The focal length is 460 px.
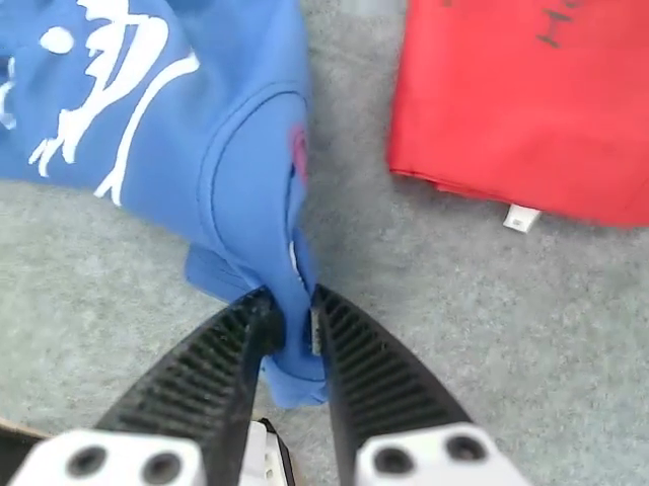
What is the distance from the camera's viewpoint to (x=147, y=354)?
26.5cm

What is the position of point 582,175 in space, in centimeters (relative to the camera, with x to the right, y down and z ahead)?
(13.8, -3.3, 24.3)

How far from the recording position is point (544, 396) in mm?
286

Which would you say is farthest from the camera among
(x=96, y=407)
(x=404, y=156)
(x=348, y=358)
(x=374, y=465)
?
(x=96, y=407)

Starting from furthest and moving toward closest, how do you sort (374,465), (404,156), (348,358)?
(404,156) → (348,358) → (374,465)

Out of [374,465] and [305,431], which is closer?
[374,465]

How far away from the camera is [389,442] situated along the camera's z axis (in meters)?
0.08

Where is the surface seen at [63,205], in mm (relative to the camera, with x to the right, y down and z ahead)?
(-137, -18, 249)

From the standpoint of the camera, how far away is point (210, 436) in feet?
0.27

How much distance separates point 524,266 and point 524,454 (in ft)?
0.40

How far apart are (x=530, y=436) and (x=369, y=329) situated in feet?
0.78

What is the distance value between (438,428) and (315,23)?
0.22 meters

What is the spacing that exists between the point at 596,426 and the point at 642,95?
20.1 centimetres

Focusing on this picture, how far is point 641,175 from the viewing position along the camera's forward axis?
243 mm

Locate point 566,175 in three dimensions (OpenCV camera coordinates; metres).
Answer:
(0.129, -0.032, 0.242)

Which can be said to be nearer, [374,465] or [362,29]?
[374,465]

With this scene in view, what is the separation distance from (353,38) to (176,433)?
0.720 feet

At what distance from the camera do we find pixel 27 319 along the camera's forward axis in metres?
0.26

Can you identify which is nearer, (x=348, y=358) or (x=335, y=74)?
(x=348, y=358)

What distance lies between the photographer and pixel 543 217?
267mm

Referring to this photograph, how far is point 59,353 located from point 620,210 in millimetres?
319

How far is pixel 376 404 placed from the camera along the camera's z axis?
0.09 m

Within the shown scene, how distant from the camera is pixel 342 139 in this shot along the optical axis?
252mm
